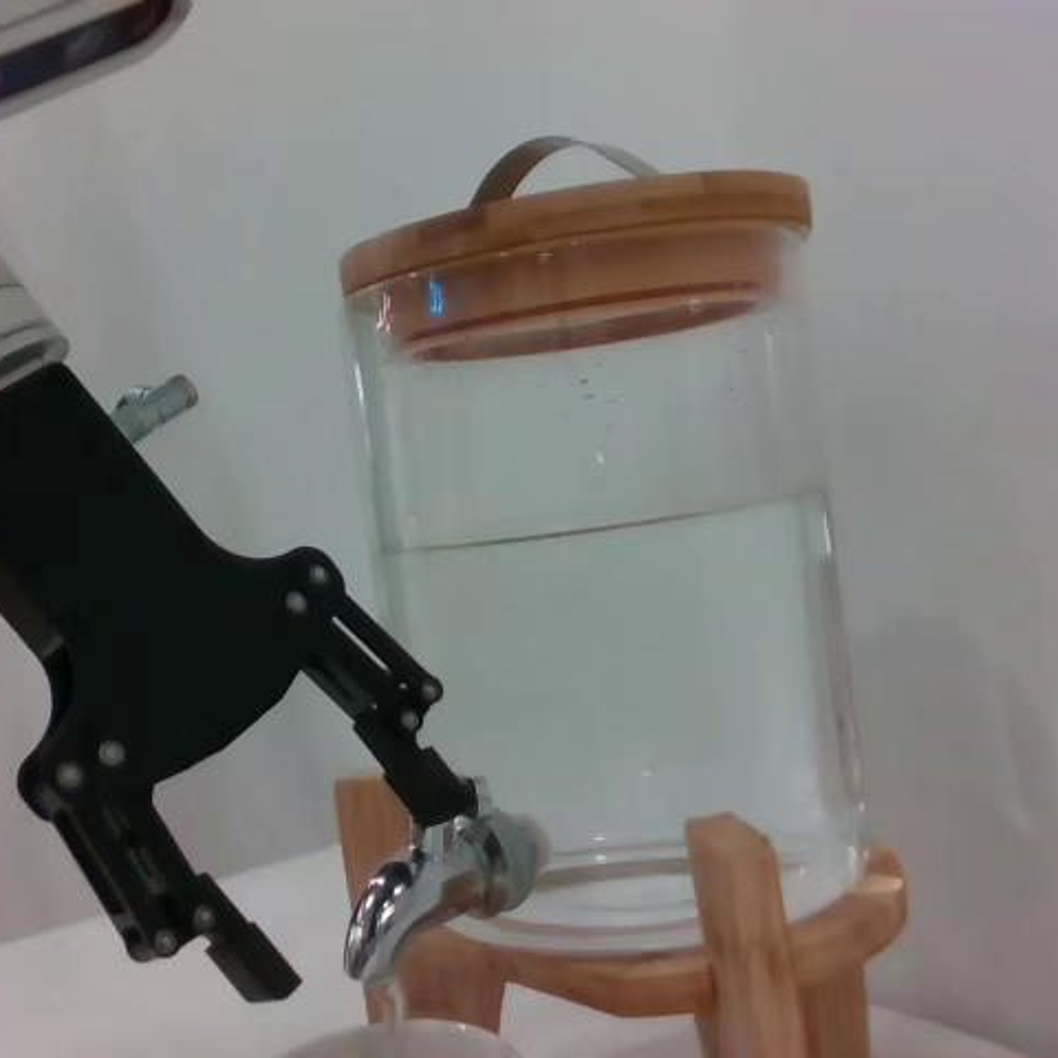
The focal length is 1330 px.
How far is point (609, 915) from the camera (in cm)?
40.0
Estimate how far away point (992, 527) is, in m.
0.50
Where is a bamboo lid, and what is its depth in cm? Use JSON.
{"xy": [574, 252], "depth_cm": 37.9}
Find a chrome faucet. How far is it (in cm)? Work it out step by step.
Location: (426, 873)
Edges: (359, 981), (517, 816)
Apparent span = √((517 - 359)² + (981 - 816)²) = 228 px
Real span ≈ 6.6 cm
Depth = focal length · real span / apparent span = 1330 · 6.6 / 228 = 38.5 cm
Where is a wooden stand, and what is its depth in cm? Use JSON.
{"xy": [737, 929], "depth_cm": 36.1}
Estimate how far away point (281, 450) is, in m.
0.94
